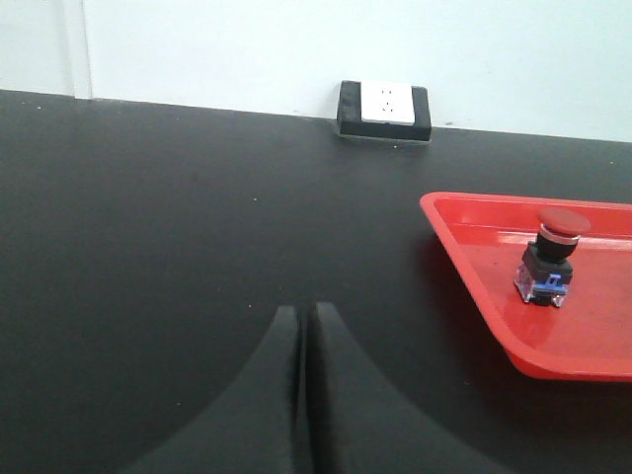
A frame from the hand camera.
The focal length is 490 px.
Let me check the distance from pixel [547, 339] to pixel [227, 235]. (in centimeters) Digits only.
28.5
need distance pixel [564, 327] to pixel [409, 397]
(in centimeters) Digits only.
15.8
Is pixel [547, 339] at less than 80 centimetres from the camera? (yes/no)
Yes
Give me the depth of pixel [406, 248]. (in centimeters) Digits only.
47.8
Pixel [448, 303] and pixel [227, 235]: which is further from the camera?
pixel [227, 235]
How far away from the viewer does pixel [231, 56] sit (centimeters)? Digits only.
81.1
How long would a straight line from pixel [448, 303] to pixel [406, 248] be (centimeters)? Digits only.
8.7
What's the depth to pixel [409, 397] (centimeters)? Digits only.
31.0
